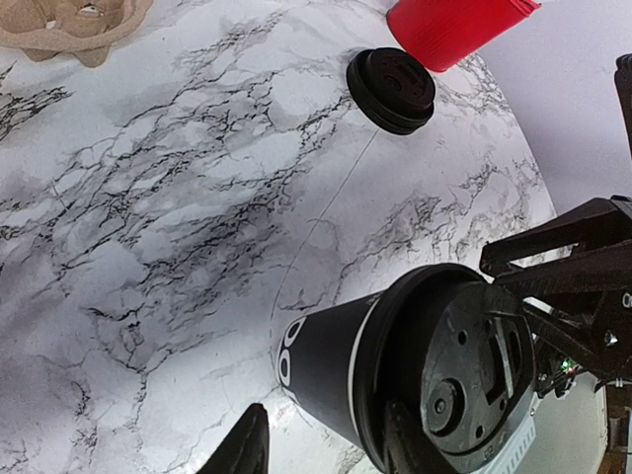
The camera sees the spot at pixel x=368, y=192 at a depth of 25.3 cm.
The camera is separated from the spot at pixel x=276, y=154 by 22.0 cm.
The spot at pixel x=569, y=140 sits 44.0 cm from the camera.
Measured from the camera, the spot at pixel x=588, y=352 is 11.2 cm away.
